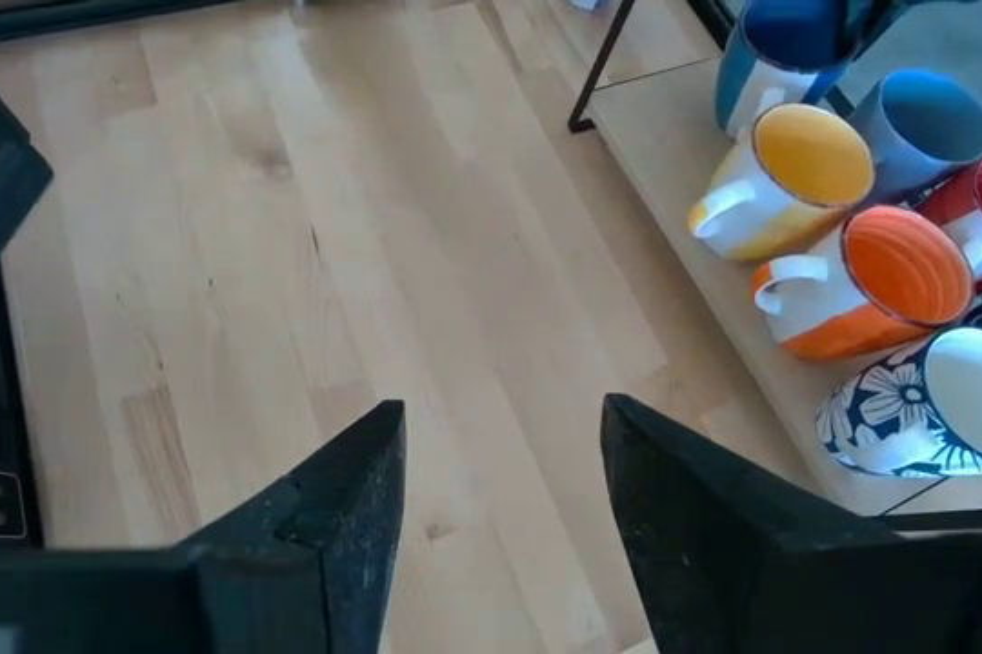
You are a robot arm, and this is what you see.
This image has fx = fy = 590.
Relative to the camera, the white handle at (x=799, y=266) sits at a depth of 37.9 cm.
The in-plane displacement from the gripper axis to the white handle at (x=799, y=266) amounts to 21.5 cm to the right and 4.0 cm down.
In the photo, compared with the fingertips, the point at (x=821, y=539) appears lower.
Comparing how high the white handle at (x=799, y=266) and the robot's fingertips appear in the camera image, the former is higher.
